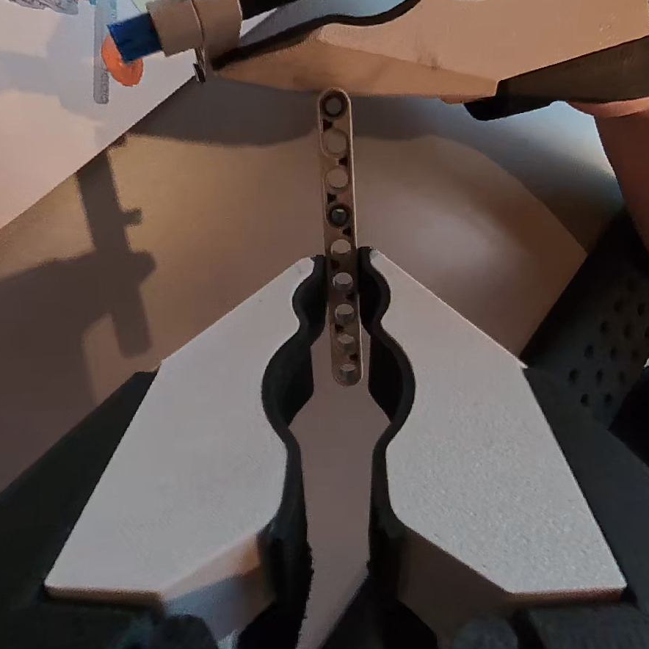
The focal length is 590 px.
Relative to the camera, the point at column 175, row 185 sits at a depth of 20.1 centimeters.
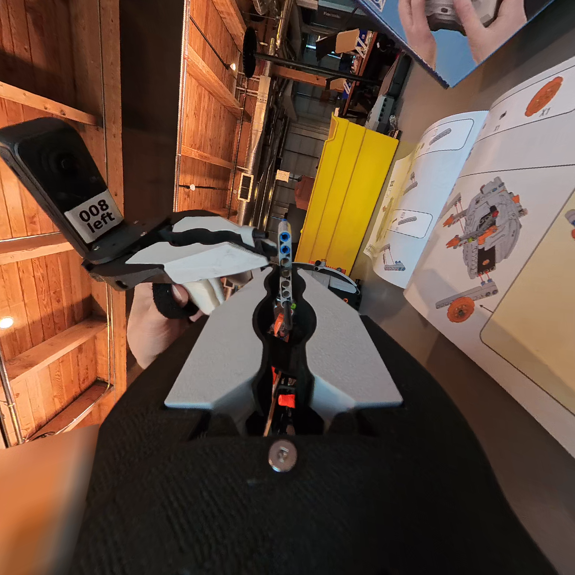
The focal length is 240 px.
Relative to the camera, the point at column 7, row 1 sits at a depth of 182.7 centimeters.
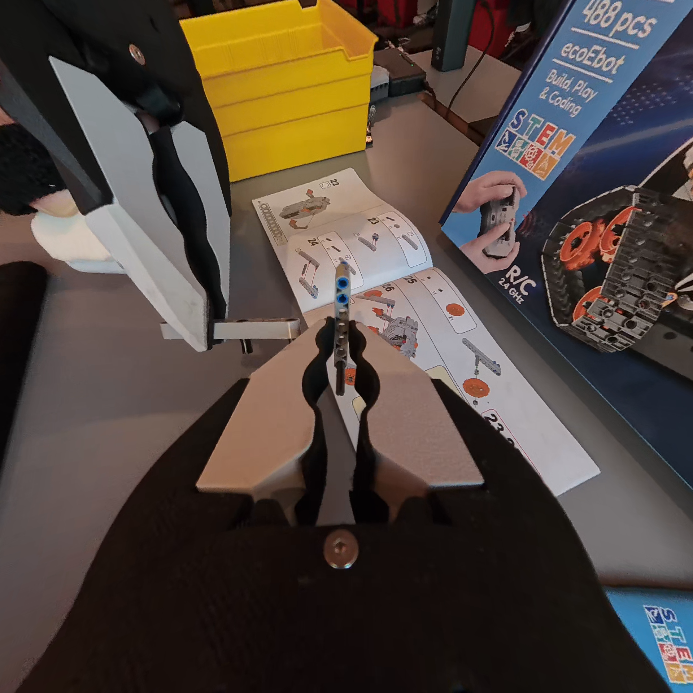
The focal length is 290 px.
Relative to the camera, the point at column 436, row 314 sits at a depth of 22.6 centimeters.
